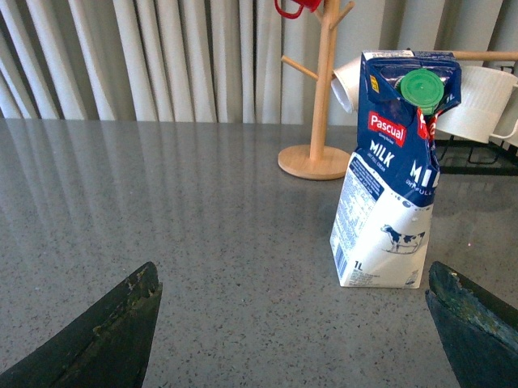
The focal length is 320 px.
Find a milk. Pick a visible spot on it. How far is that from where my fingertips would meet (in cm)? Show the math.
Where the fingertips would meet: at (287, 266), depth ≈ 10.2 cm
Milk: at (392, 179), depth ≈ 24.3 cm
Ahead = object depth - fingertip depth = 24.3 - 10.2 = 14.1 cm
Right of the fingertips ≈ 9.2 cm
Down from the fingertips ≈ -3.6 cm
Total distance = √(ahead² + right² + down²) = √(14.1² + 9.2² + (-3.6)²) = 17.2 cm
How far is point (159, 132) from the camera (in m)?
0.68
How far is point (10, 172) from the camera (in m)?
0.50
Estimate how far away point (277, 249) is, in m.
0.35
